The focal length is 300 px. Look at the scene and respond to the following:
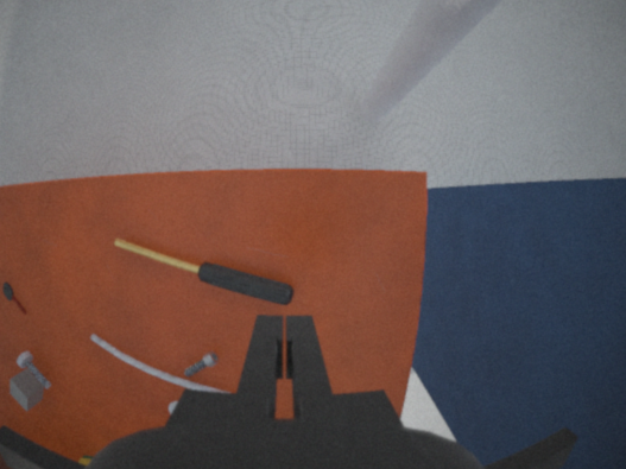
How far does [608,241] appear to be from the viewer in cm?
22.0

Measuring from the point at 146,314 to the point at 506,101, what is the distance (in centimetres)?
124.8

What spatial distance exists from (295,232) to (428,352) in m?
0.70

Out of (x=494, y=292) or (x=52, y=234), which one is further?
(x=494, y=292)

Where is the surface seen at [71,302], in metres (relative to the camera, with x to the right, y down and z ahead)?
(-0.236, 0.072, 0.221)

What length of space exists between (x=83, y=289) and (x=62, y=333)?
0.07 metres

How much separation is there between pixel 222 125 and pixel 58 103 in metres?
0.80

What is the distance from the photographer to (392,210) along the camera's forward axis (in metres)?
0.22

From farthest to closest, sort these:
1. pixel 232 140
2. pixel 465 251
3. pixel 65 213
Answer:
pixel 232 140 > pixel 465 251 > pixel 65 213

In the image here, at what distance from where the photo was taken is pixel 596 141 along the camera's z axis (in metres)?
0.92

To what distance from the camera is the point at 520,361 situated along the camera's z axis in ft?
1.20

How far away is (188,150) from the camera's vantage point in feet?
2.92

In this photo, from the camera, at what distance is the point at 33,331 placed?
0.23 meters

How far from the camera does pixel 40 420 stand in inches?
9.61

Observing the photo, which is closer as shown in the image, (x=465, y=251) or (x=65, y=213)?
(x=65, y=213)

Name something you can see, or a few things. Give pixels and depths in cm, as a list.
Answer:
- screwdriver (222, 276): 20.4 cm
- key (11, 296): 21.7 cm
- bolt (208, 360): 21.7 cm
- block (26, 388): 20.9 cm

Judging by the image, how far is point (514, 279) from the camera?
408 millimetres

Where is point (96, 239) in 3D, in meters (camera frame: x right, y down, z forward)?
(-0.190, 0.007, 0.215)
